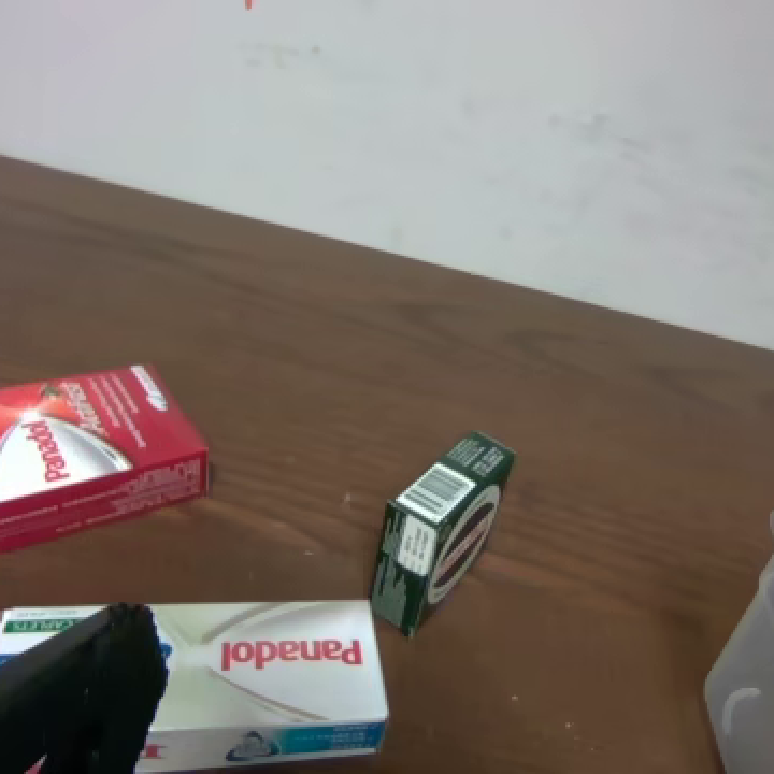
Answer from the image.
Are the gripper and the small green box at x=439, y=517 aligned to within 4 centimeters? Reply YES or NO. NO.
How far forward until the jaws are level with the white box at x=271, y=663? 9.9 centimeters.
Compute the lateral displacement of the red box at x=76, y=448 from the center of the fingertips. Left: 16.6 centimeters.
how far till the fingertips are even with the small green box at x=439, y=517 14.1 centimeters.
